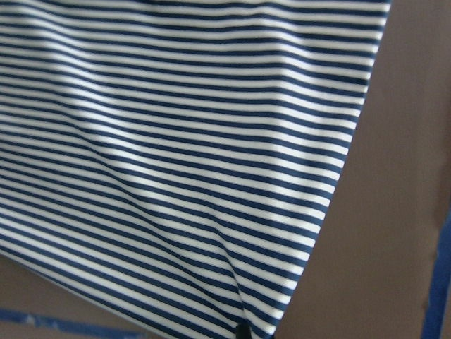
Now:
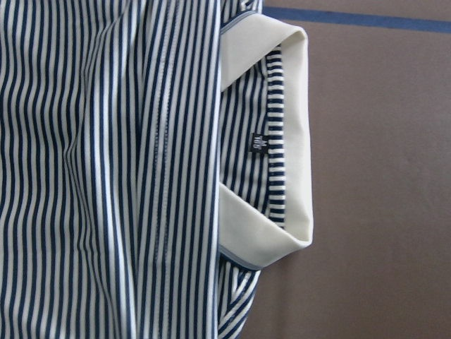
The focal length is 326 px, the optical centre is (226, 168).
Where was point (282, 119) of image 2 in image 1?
out of view
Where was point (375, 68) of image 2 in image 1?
out of view
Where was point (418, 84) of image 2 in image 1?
out of view
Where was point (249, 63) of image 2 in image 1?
out of view
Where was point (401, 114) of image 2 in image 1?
out of view
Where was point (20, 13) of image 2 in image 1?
out of view
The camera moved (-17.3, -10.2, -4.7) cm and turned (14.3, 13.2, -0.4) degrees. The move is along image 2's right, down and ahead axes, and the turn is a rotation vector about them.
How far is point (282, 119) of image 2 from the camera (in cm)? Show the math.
Same point in image 1: out of view, so can't triangulate
Estimated depth ≈ 23.6 cm
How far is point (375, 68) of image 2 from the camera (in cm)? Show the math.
Same point in image 1: out of view, so can't triangulate
Estimated depth ≈ 25.7 cm
